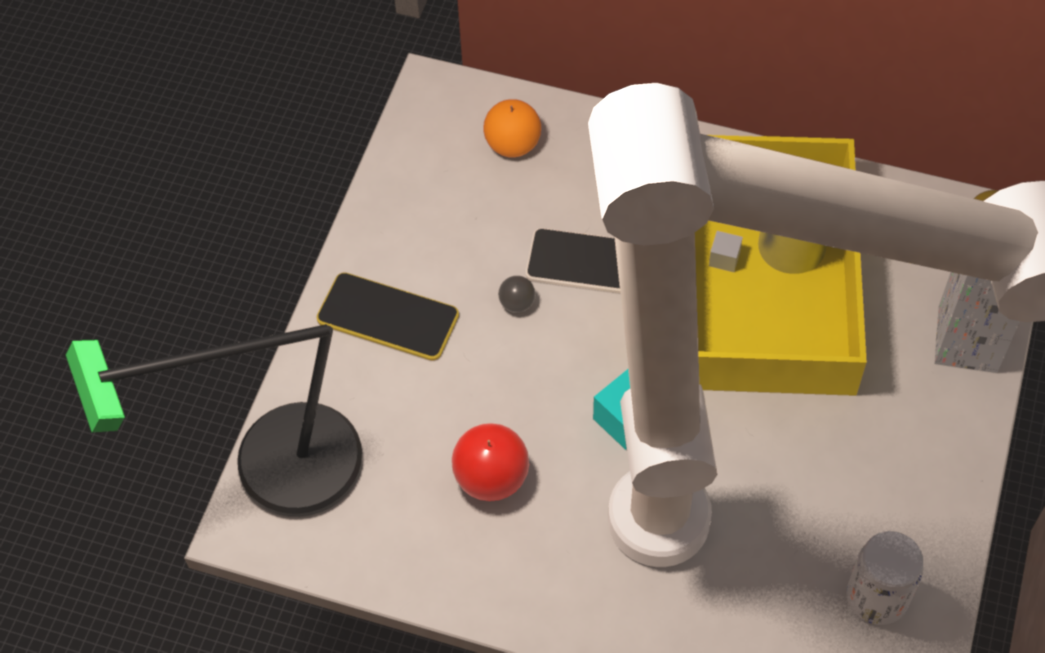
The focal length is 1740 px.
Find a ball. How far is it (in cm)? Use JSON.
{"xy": [517, 294], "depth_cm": 196.6}
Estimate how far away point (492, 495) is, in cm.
183.6
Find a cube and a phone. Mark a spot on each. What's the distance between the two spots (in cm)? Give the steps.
Cube: pixel (725, 251), depth ≈ 199.7 cm
Phone: pixel (388, 316), depth ≈ 199.1 cm
Offset across the image ≈ 39.4 cm
Depth offset = 199.7 - 199.1 = 0.6 cm
Distance = sqrt(offset across the image^2 + depth offset^2) = sqrt(39.4^2 + 0.6^2) = 39.4 cm
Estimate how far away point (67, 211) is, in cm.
312.7
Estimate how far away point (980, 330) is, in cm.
187.8
